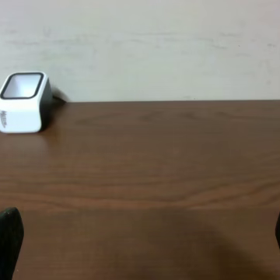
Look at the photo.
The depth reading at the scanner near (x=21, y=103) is 18 inches.
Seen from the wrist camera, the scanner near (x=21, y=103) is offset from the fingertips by 9 inches to the left.
